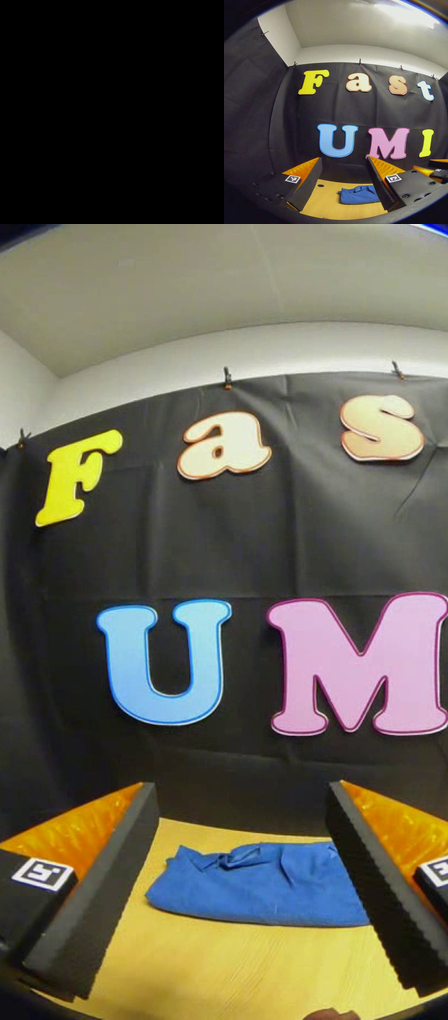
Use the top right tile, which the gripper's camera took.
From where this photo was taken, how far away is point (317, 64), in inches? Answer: 39.4 in from the camera.
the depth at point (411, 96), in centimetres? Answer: Around 72.0 cm.
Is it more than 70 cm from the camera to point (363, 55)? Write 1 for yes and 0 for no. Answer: 1
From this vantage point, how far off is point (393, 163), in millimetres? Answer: Roughly 597 mm.
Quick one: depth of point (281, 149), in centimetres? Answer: I'd estimate 74.4 cm.
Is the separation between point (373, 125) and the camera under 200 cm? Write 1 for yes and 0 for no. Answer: 1
